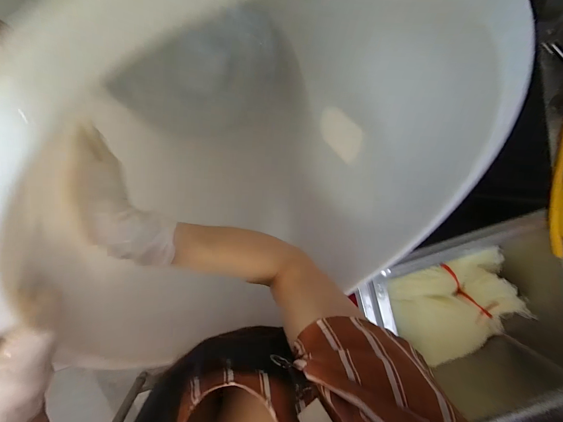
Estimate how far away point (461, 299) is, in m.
0.754
